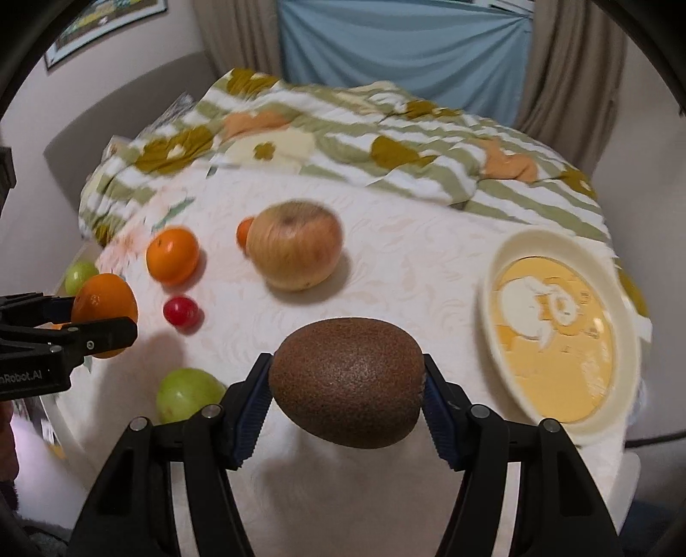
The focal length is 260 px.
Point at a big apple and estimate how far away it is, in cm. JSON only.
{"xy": [296, 251], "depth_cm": 16.6}
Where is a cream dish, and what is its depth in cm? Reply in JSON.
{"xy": [562, 330], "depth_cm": 17.2}
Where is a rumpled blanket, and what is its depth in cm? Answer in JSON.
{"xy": [343, 142], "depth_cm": 63.7}
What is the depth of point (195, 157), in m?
0.751
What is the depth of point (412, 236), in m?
0.238
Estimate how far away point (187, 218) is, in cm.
27.7
